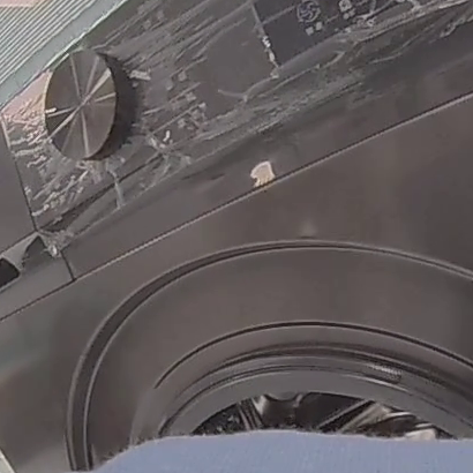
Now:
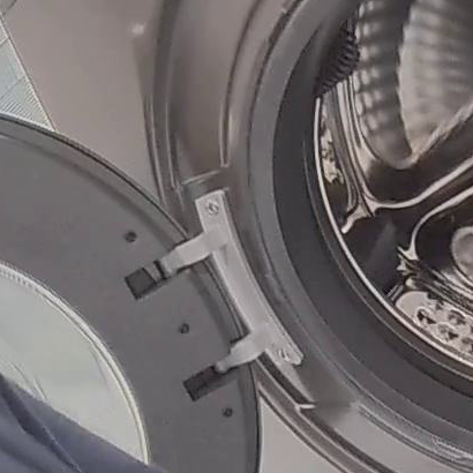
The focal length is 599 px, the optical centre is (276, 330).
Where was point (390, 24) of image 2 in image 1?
hidden
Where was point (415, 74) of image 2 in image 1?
hidden
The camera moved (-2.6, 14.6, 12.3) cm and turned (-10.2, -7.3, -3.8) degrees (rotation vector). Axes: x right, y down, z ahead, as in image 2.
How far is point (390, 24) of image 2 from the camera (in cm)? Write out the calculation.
Same point in image 1: hidden, so can't triangulate
Depth by eye: about 54.5 cm
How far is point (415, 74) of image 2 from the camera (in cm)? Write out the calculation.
Same point in image 1: hidden, so can't triangulate
Depth by eye: about 55.8 cm
